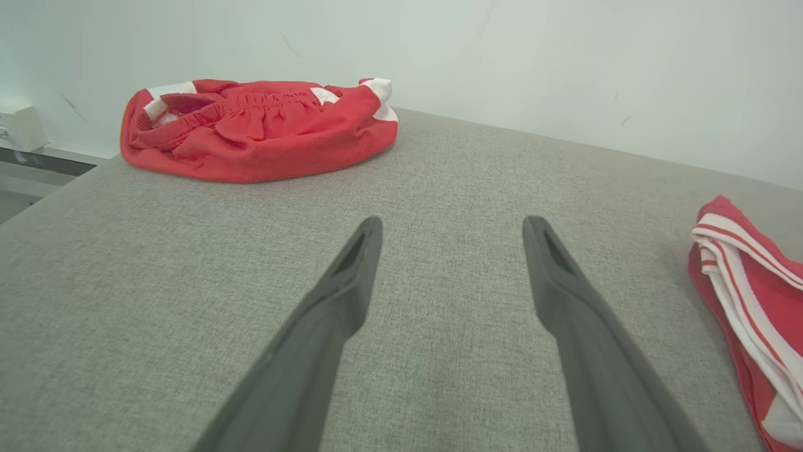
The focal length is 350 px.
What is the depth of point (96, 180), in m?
0.269
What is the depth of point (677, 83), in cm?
56.7
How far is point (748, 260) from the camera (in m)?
0.223
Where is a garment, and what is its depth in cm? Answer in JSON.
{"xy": [211, 129], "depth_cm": 27.7}
